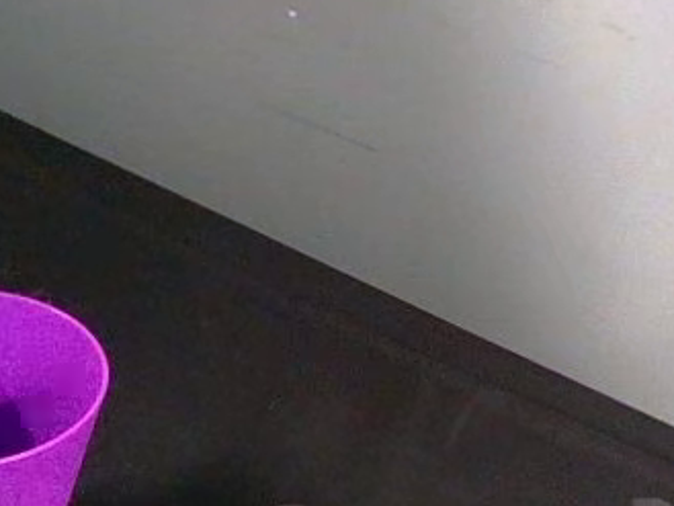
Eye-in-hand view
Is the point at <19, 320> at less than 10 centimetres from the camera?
No
